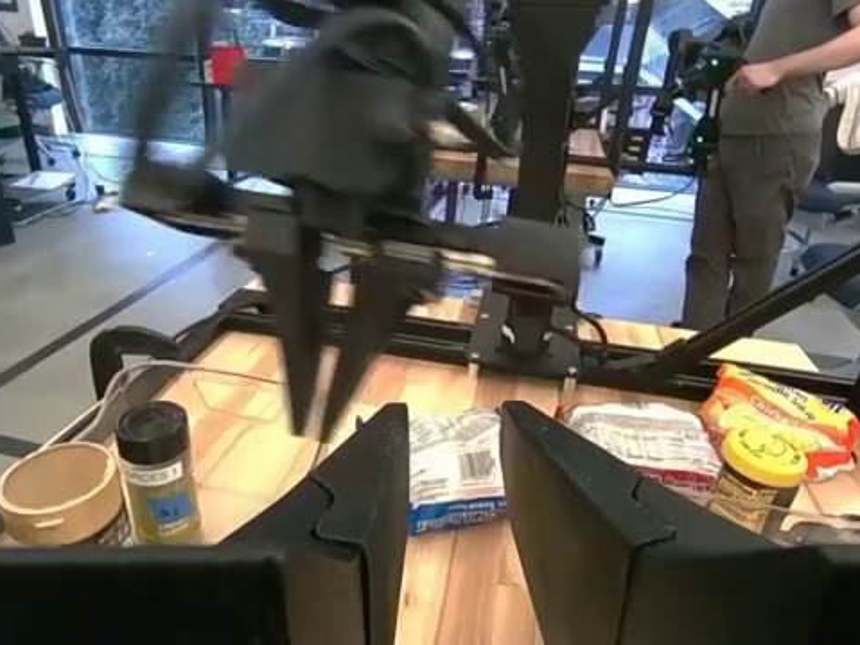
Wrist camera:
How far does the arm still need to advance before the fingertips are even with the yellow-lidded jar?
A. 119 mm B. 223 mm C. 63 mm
B
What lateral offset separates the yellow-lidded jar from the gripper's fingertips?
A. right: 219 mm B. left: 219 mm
A
